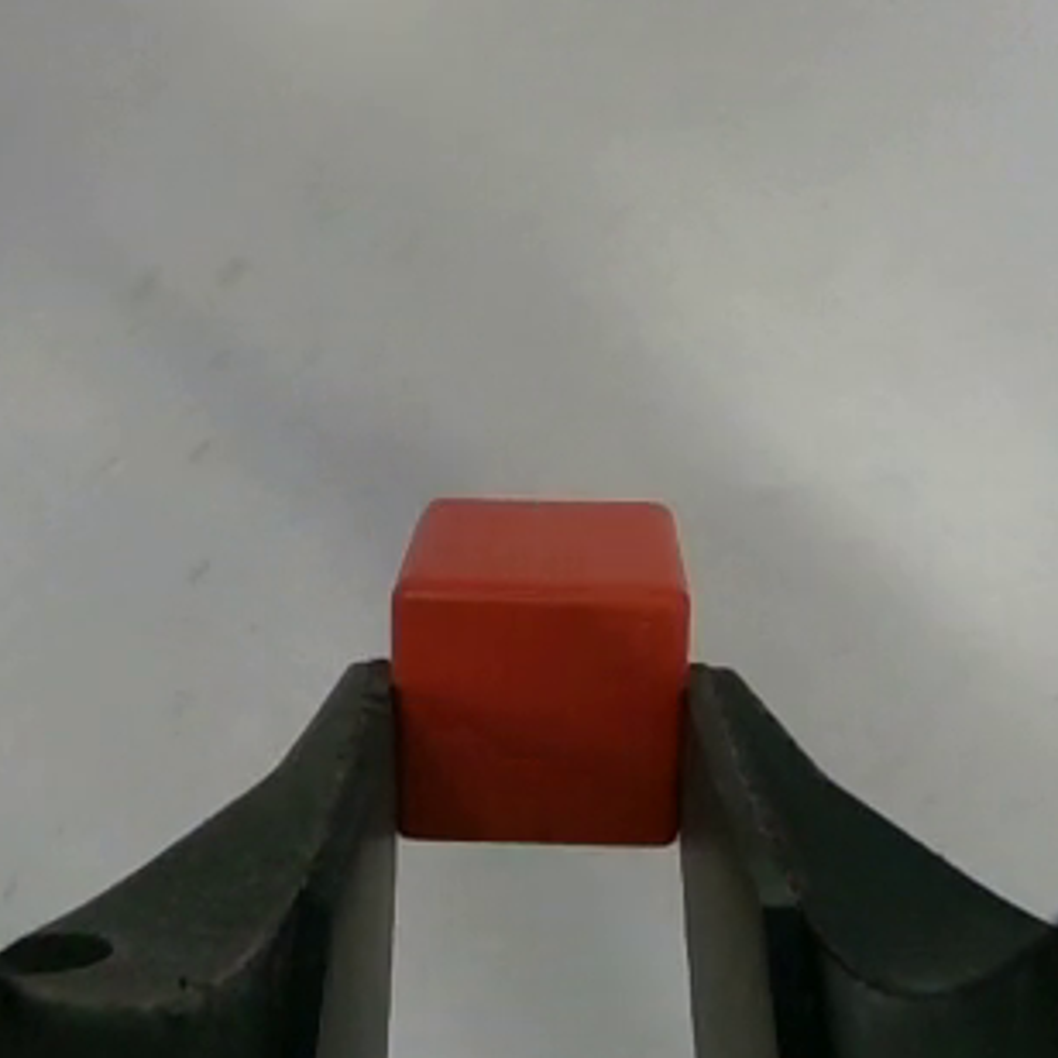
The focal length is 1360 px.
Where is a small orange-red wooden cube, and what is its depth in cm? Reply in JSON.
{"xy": [534, 671], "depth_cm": 13.4}
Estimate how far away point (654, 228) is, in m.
0.241
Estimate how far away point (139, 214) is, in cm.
23.8
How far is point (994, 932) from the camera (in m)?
0.075
